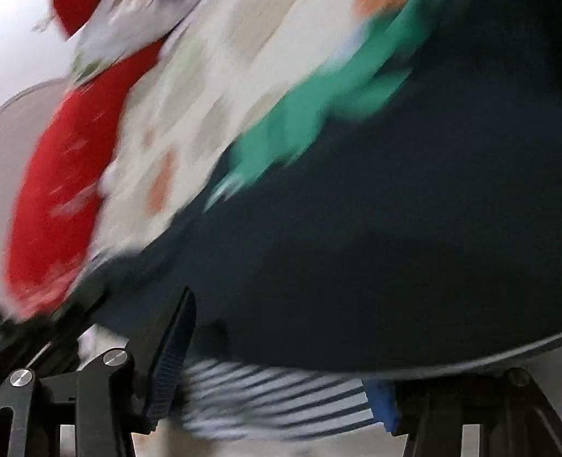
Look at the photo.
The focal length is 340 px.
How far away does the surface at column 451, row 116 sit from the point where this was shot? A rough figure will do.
About 0.09 metres.
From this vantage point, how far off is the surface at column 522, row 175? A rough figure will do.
About 0.07 metres.
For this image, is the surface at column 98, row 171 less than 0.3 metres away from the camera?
No.
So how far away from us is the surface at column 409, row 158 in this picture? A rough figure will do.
About 0.10 metres.
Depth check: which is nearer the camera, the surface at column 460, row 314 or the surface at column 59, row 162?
The surface at column 460, row 314.
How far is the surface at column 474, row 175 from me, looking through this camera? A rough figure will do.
About 0.08 metres.
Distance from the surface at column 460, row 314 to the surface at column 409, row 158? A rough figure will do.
About 0.05 metres.
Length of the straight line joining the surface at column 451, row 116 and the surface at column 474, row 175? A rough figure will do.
About 0.02 metres.
